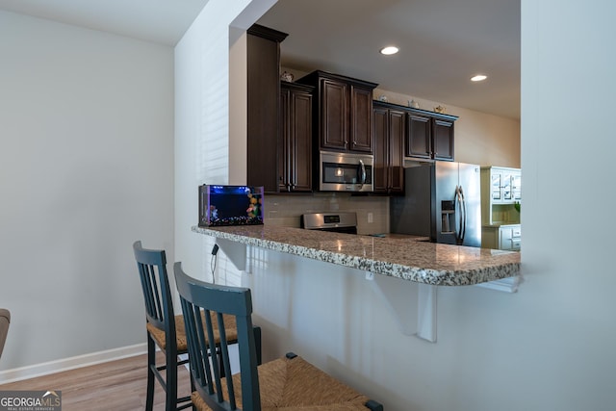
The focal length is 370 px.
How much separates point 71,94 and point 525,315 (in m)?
3.32

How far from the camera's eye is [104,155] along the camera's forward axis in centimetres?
301

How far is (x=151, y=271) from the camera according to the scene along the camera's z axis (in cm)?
171

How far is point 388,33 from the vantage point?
2.88 metres

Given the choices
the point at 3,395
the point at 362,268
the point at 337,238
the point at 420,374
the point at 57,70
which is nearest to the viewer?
the point at 362,268

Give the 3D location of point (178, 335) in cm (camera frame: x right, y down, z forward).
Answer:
(-62, 62, 175)

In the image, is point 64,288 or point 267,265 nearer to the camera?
point 267,265

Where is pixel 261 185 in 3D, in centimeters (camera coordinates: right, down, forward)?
(-31, -13, 241)

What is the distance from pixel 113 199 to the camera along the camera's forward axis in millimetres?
3062

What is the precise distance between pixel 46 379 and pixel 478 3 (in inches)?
160

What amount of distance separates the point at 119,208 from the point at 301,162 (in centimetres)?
162

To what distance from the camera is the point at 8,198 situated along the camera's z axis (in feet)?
8.74

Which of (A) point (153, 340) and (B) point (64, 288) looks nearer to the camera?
(A) point (153, 340)

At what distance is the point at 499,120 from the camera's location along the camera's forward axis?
227 inches

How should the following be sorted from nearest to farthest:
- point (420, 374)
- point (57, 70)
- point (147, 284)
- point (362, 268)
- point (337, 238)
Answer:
point (362, 268) < point (420, 374) < point (337, 238) < point (147, 284) < point (57, 70)

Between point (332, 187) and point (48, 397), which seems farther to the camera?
point (332, 187)

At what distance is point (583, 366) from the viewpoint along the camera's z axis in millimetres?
750

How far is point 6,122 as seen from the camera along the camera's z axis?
2.65 meters

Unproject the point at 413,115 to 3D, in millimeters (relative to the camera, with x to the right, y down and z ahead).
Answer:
(1241, -1065, 4305)

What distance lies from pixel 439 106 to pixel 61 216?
4.53 meters

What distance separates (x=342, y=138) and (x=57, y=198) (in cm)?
248

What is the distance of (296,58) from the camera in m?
3.46

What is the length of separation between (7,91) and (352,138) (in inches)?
111
